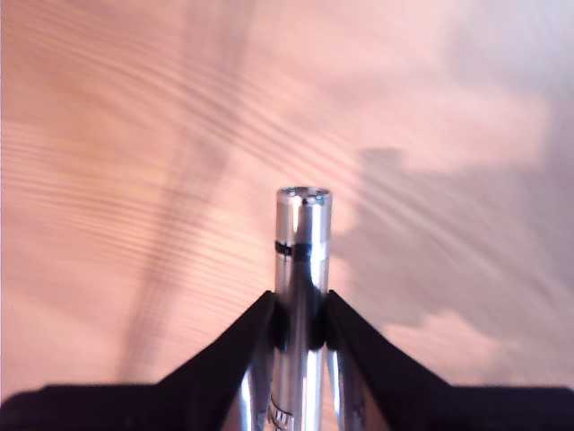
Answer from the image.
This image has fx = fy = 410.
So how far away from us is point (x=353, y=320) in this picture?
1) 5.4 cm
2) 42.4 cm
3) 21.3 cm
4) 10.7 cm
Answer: 4
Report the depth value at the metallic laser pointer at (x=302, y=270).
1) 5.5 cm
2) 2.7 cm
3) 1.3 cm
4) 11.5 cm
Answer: 4
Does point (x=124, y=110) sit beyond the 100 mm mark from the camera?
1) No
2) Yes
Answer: 2
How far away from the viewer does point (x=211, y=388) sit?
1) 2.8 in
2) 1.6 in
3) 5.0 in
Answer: 1
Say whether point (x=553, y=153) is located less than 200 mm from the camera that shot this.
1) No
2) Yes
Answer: 2
